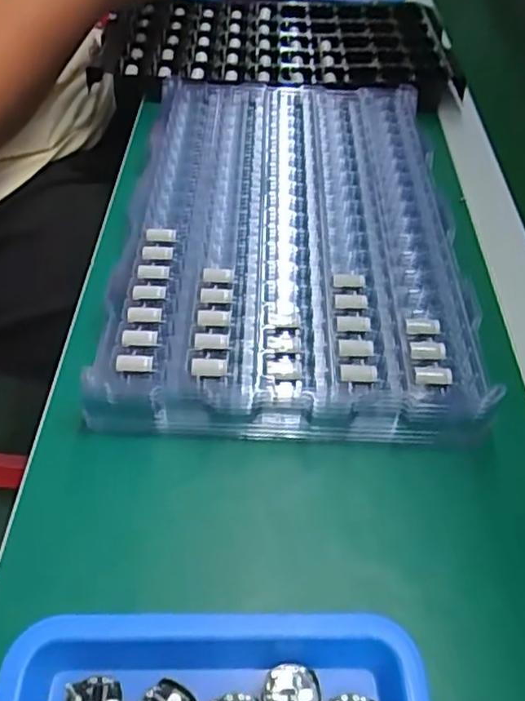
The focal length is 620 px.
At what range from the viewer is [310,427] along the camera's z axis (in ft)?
1.176

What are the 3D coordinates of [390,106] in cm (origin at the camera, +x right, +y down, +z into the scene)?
(11.6, -22.2, 57.2)

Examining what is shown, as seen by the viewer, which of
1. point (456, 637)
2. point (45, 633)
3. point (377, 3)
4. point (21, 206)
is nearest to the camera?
point (45, 633)

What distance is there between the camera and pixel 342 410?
355 millimetres

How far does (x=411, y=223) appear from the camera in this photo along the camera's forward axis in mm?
474

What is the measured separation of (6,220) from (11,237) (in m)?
0.019

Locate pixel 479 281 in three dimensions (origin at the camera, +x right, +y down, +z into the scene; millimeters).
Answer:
(144, -46, 417)

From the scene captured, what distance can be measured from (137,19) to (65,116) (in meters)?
0.137

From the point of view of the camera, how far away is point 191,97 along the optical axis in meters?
0.583

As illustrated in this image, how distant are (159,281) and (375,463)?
0.181m

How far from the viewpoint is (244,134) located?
54.5 cm

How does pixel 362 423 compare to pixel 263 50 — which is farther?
pixel 263 50

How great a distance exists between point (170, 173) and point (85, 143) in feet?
0.862

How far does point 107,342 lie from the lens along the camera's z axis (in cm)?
37.1

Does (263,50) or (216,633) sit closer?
(216,633)

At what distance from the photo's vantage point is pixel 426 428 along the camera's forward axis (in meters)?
0.357

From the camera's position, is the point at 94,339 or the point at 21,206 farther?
the point at 21,206

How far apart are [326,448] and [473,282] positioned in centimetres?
15.4

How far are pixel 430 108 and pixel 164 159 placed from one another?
0.278 metres

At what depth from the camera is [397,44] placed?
651 millimetres

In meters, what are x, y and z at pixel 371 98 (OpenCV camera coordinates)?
(0.100, -0.231, 0.575)

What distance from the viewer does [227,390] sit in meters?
0.356

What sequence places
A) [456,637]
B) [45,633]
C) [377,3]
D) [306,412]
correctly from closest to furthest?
1. [45,633]
2. [456,637]
3. [306,412]
4. [377,3]
